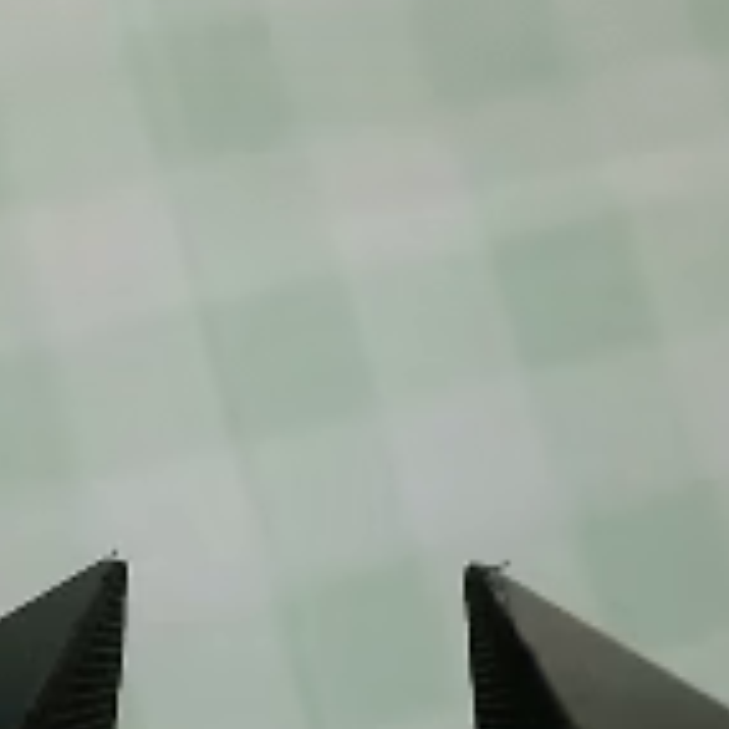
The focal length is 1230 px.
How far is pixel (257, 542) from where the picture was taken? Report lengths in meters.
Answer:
0.301 metres
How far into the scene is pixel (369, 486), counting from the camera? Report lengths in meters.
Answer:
0.307 metres
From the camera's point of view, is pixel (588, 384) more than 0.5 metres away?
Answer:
no
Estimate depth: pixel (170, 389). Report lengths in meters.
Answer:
0.307 metres
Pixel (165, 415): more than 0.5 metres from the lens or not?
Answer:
no
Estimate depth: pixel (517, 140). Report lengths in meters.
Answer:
0.333 metres
